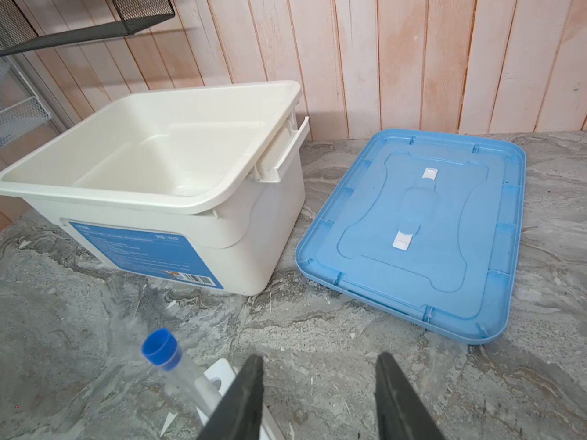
From the camera, how far is the spot at 243,327? In millimetres, please.
=> 357 millimeters.
How far away from the viewer does the spot at 126,55 sit? In millimetres, please.
=> 617 millimeters.
Of the two, the spot at 488,271 and the spot at 58,120, which is closest to the camera?
=> The spot at 488,271.
How far does the spot at 58,120 sit from the spot at 488,271? In millimetres, please.
=> 956 millimeters.
